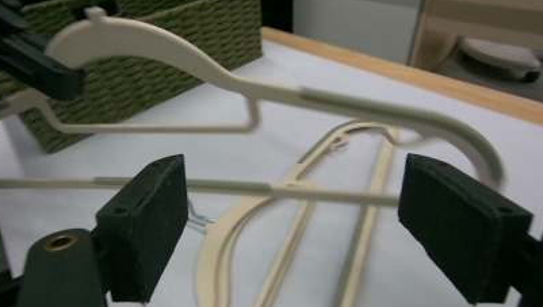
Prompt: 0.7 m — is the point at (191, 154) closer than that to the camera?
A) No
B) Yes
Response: B

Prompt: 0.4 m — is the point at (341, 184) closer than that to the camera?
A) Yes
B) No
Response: A

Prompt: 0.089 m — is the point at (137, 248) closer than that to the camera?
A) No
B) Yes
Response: B

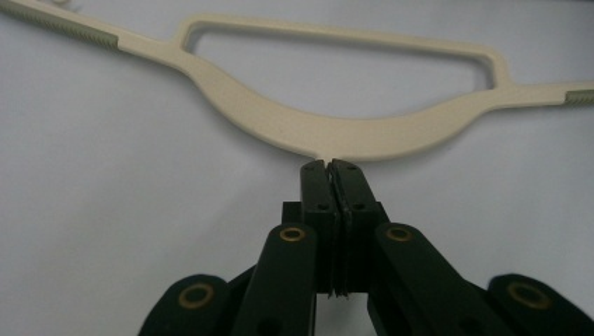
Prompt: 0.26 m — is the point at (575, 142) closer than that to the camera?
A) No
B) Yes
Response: B

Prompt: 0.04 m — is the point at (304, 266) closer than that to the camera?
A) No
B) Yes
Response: A

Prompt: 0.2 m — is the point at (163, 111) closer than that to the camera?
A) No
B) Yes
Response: B

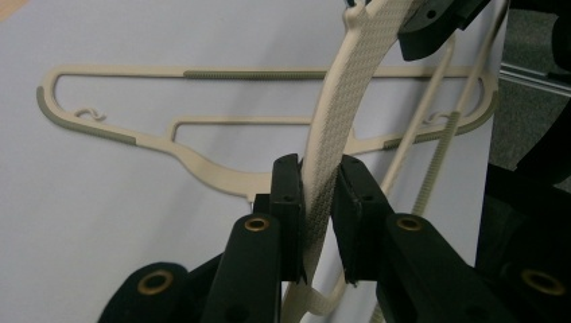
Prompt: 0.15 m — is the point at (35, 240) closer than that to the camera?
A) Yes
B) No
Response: B

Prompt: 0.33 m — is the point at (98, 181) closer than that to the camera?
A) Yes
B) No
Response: A

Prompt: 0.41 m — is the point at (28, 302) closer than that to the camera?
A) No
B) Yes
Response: B

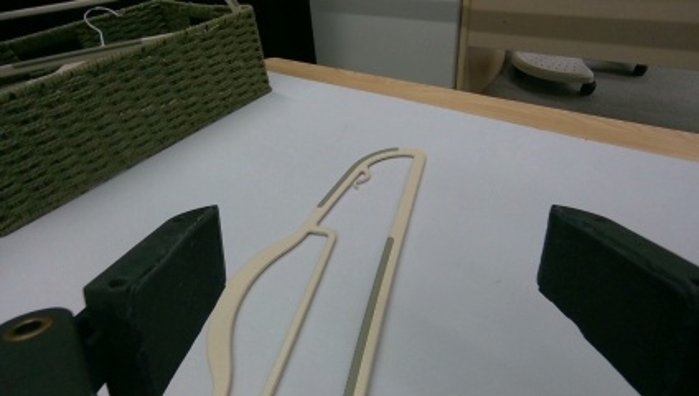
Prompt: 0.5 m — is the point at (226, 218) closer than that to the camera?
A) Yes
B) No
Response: A

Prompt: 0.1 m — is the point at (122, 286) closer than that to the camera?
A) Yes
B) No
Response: A

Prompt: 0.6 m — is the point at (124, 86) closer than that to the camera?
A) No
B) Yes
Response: B

